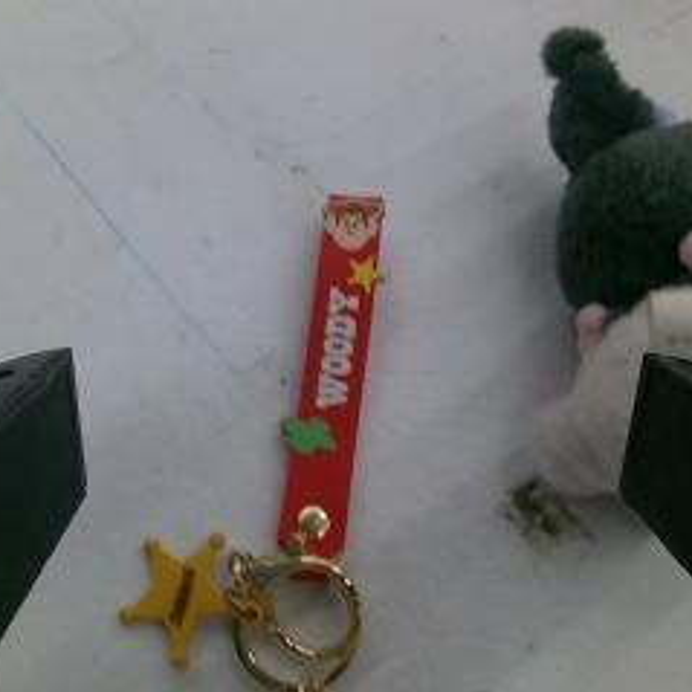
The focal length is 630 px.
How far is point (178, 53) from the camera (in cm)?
23.3
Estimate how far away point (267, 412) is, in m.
0.172
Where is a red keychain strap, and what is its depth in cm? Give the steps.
Position in the image: (322, 432)
Edges: (310, 506), (352, 196)
Apparent size = √((352 - 310)² + (506 - 196)²) = 313 px
True size ≈ 8.8 cm
Depth = focal length · true size / apparent size = 630 · 8.8 / 313 = 17.7 cm
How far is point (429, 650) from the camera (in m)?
0.147
